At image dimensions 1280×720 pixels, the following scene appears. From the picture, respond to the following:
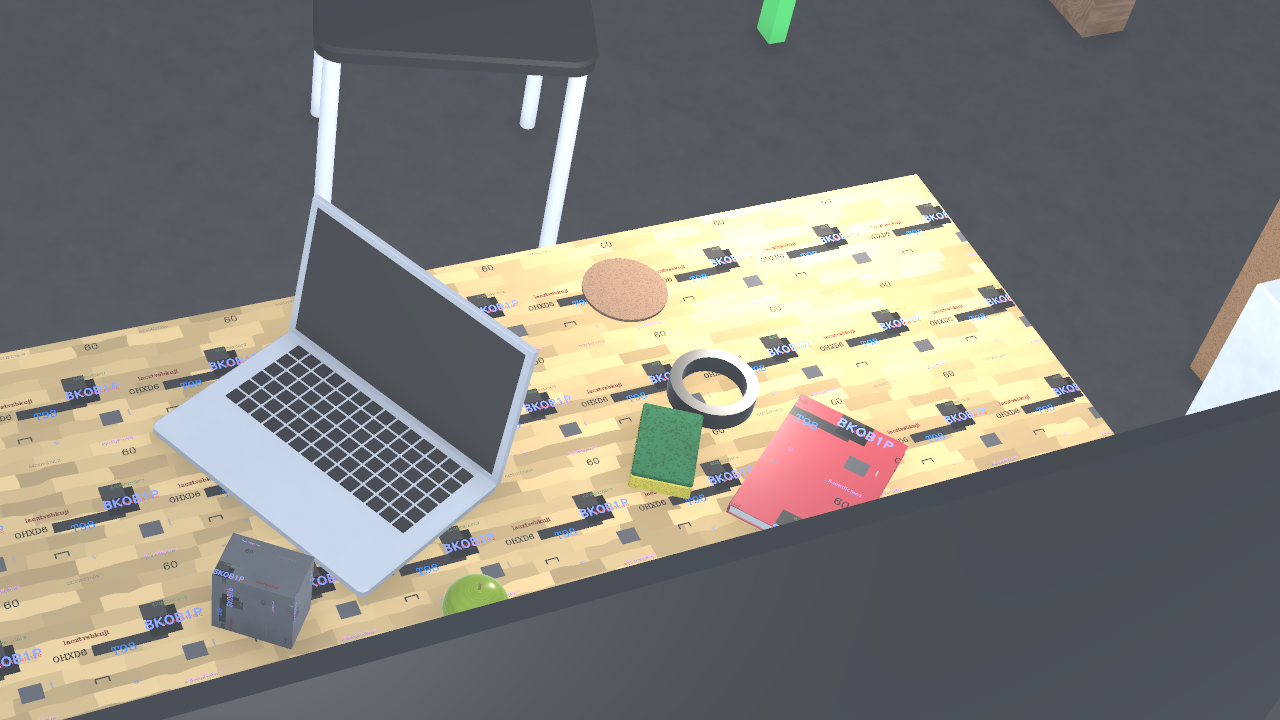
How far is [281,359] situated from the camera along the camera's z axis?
2.196 meters

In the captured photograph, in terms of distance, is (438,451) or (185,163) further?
(185,163)

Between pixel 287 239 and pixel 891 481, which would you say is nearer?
pixel 891 481

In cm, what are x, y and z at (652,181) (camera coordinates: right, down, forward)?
(2.3, -32.4, 359.1)

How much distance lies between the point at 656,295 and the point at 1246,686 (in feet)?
2.639

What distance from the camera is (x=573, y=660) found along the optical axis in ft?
4.792

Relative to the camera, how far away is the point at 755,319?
7.821ft

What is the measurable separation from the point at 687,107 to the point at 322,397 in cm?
172.5

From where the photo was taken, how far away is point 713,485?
219.2 centimetres

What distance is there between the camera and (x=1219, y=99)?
406.0cm

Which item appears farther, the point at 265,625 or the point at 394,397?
the point at 394,397

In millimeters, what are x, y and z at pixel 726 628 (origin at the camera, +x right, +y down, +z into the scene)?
(67, 207, 1526)

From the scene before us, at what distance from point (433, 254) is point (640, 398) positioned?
1.180 meters

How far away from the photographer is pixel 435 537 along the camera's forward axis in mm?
2070

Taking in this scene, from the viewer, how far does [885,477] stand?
2223 millimetres

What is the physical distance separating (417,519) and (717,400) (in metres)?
0.402

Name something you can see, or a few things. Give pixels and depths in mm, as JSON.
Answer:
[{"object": "laptop", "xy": [362, 409], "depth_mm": 2167}, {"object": "box", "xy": [262, 590], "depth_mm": 1896}]

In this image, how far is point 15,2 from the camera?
3638 millimetres
